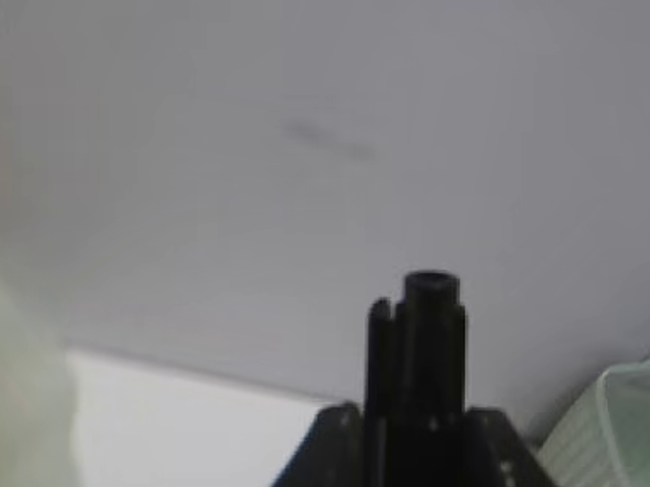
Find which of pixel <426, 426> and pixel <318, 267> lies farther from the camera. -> pixel <318, 267>
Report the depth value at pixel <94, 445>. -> 404 millimetres
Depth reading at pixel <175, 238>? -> 386 millimetres
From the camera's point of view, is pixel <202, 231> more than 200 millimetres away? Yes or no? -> yes
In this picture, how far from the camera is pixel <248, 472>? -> 431 millimetres
